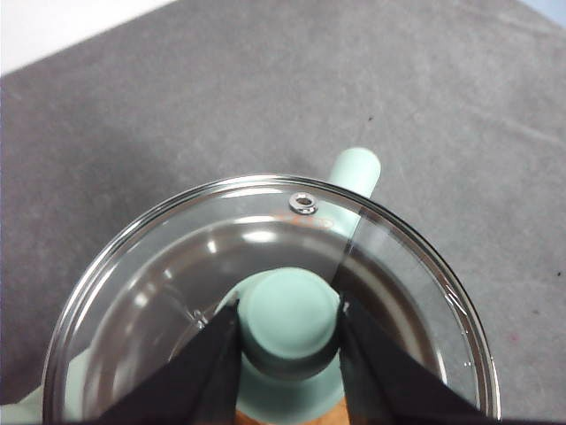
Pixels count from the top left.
Question: what depth is the spot at [552, 138] at
Answer: approx. 47.0 centimetres

Question: what depth is the lid at [178, 266] at
Answer: approx. 17.8 centimetres

Question: what depth is the spot at [133, 112] at
Answer: approx. 40.7 centimetres

